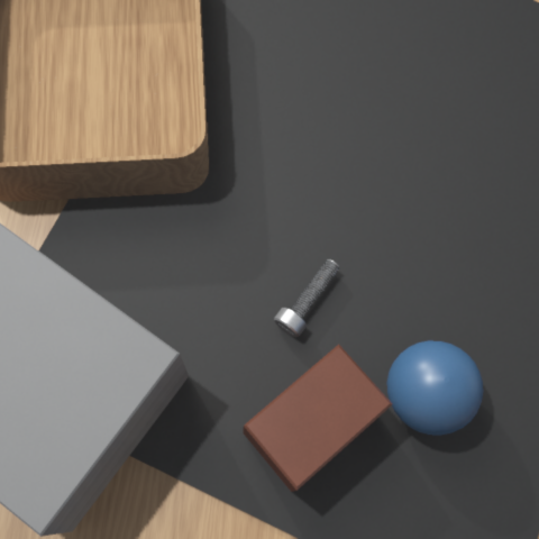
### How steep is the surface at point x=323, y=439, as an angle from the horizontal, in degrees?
0°

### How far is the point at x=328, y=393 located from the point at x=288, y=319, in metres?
0.05 m

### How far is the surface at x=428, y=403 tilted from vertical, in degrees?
54°

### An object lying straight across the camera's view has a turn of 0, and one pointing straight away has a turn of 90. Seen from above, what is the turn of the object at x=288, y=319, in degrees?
54°

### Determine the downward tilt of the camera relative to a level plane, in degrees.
72°

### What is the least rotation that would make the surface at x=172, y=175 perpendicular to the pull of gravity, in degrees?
90°

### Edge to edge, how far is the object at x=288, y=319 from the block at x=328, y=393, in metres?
0.02 m

